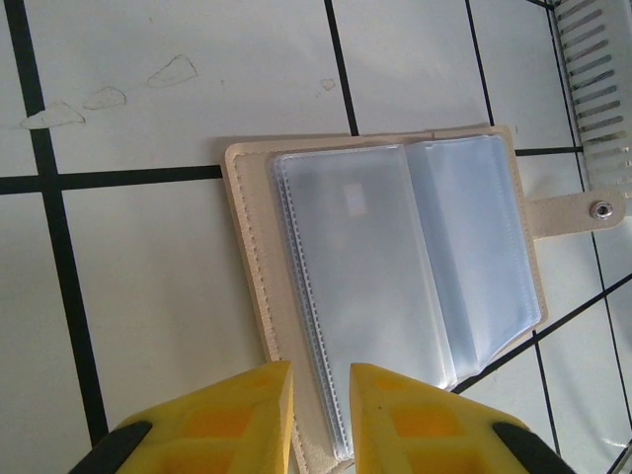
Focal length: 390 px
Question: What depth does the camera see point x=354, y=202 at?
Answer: 13.3 cm

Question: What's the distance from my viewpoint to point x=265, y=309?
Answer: 11.6 cm

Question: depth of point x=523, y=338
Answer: 19.9 cm

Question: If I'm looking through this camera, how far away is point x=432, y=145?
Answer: 16.1 cm

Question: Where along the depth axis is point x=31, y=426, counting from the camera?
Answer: 8.4 cm

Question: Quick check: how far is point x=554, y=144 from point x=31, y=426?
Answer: 28.6 cm

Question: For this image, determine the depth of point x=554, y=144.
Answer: 24.5 cm

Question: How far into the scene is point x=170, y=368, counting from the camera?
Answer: 10.1 cm

